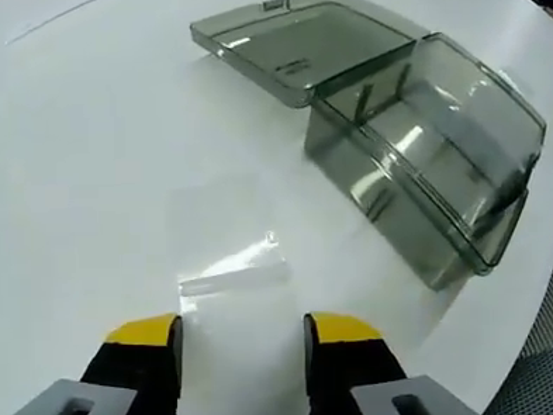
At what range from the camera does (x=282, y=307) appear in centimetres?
13.0

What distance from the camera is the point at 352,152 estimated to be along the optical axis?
133mm

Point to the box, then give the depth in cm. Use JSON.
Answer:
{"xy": [424, 151], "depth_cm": 18.1}

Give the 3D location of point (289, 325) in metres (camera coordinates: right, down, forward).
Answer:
(0.007, 0.053, 0.127)

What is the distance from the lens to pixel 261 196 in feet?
0.51

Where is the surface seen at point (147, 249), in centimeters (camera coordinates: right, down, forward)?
(-6.3, 2.2, 13.6)

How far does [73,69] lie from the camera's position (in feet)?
0.65

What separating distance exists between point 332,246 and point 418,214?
1.83 inches

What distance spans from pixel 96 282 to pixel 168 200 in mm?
58

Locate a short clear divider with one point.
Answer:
(234, 269)

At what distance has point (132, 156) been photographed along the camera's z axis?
0.525 ft

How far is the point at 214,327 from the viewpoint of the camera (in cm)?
12.3

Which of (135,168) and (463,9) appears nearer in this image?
(135,168)

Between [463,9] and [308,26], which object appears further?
[463,9]

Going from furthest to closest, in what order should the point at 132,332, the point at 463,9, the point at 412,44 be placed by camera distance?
the point at 463,9 → the point at 412,44 → the point at 132,332

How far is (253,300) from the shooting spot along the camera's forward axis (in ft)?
0.43

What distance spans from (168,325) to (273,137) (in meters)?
0.12

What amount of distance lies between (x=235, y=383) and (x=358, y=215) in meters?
0.10

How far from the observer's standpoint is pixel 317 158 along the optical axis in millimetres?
165
